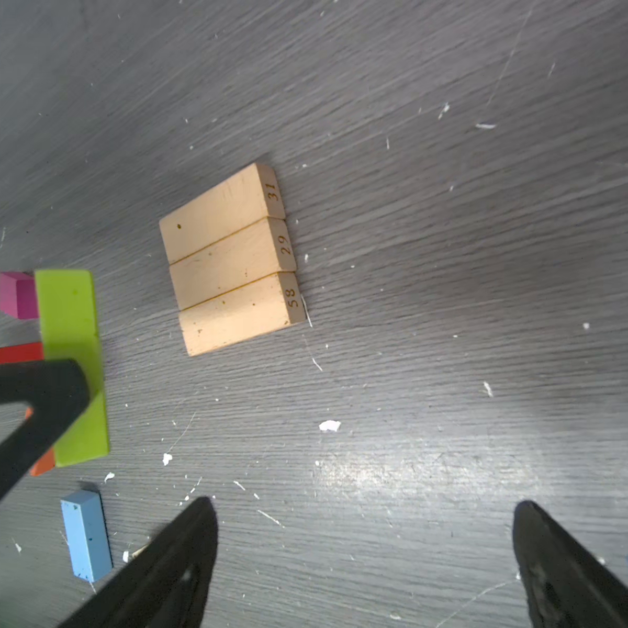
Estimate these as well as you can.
Query: Pushing the blue block at (80, 506) from its left side in the image, would it travel toward the middle or the edge of the photo?
Result: the middle
Query: Which direction, right or left, do you sweep the lime green block at (66, 302) to get it closer to the gripper, as the camera sees it?
Result: right
Query: Scanning sideways across the image, starting from which edge, left or right, would the lime green block at (66, 302) turn up later?
Result: right
Query: First claim: the blue block at (80, 506) is nearer the camera than the lime green block at (66, 302). Second claim: the lime green block at (66, 302) is nearer the camera than the blue block at (80, 506). Which is true, the second claim or the first claim?
Result: the second claim
